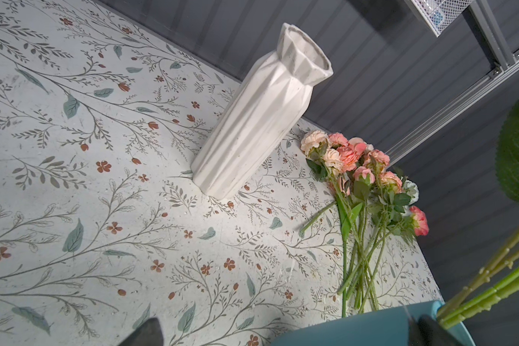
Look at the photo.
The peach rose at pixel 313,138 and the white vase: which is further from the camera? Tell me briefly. The peach rose sits farther back.
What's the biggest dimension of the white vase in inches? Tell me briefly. Estimated 9.6 in.
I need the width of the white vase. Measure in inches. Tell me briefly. I'd put it at 2.9 in.
